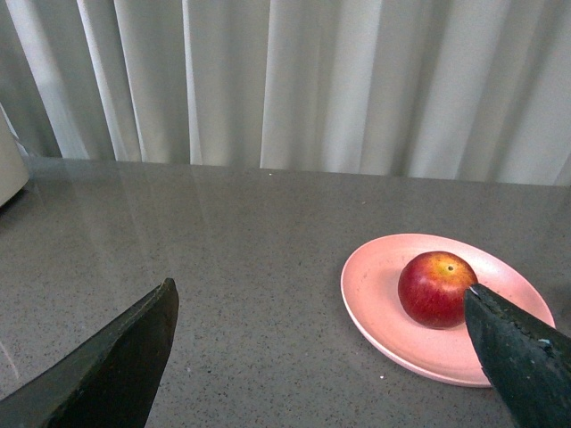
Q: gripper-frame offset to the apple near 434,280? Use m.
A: right: 0.141 m, down: 0.160 m and forward: 0.198 m
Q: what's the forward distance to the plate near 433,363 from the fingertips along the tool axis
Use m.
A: 0.154 m
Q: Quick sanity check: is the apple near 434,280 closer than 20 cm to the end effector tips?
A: nope
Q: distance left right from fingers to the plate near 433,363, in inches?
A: right: 5.4 in
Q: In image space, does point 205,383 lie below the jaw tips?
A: yep
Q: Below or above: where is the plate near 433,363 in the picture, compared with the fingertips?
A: below
